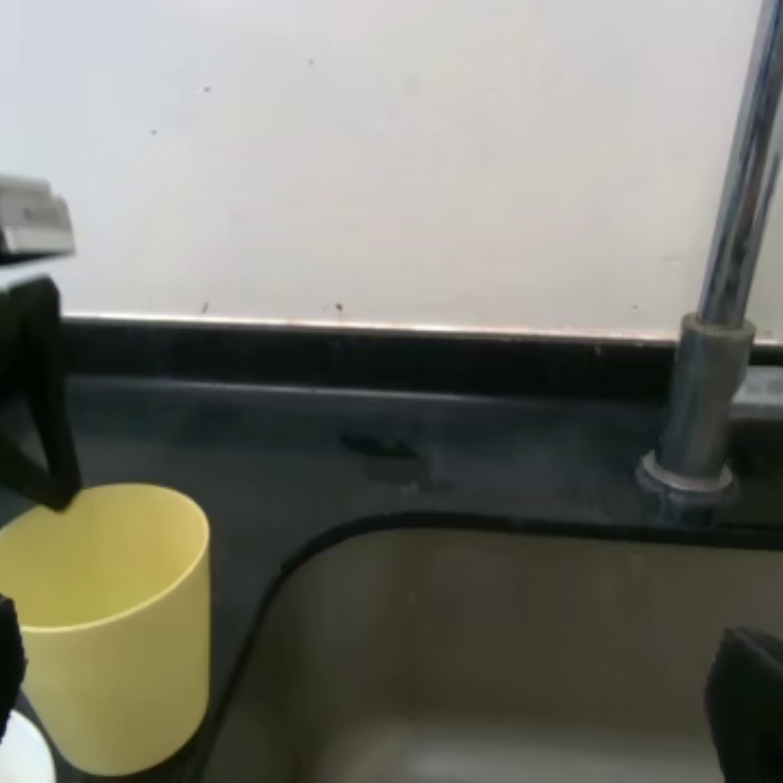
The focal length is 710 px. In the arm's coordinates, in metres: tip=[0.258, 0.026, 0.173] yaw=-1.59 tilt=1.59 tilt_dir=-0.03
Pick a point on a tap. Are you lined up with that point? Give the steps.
Tap: at (734, 283)
Going straight down, the gripper lands: below the image
Error right in the image ≈ 0.183 m
Error up in the image ≈ 0.280 m
Image right, in the arm's axes = (cos(yaw), sin(yaw)) = (cos(-1.59), sin(-1.59)) = (-0.019, -1.000)
Image up, in the arm's axes = (-sin(yaw), cos(yaw)) = (1.000, -0.019)
Move = error right * image right + error up * image up = 0.183 * (-0.019, -1.000) + 0.280 * (1.000, -0.019) = (0.277, -0.188) m
New position = tip + move = (0.258, 0.026) + (0.277, -0.188) = (0.535, -0.162) m
Distance to move = sqrt(0.277^2 + (-0.188)^2) = 0.335 m
Lined up (within 0.02 m)? 0.335 >= 0.02, so no
